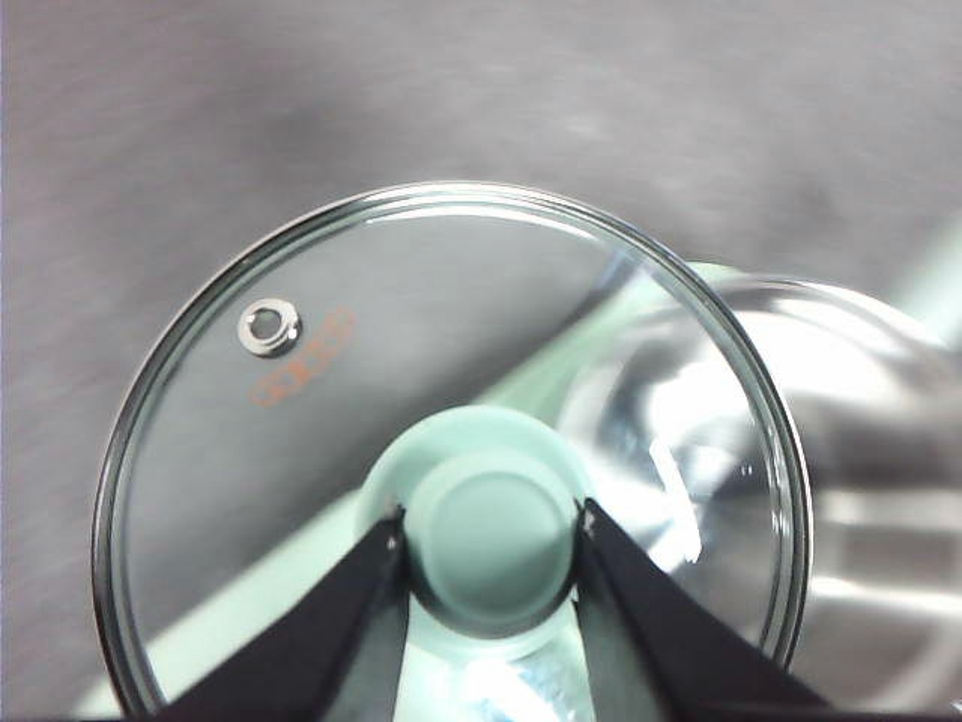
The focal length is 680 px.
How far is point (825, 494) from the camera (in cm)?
30.3
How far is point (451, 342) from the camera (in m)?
0.161
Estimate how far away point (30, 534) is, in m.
0.339
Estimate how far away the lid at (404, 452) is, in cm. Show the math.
Physical size ≈ 15.3 cm
Edges: (108, 452), (797, 452)
Size in pixels = 797 − 108 = 689 px
Depth = focal length × physical size / size in pixels = 680 × 15.3 / 689 = 15.1 cm
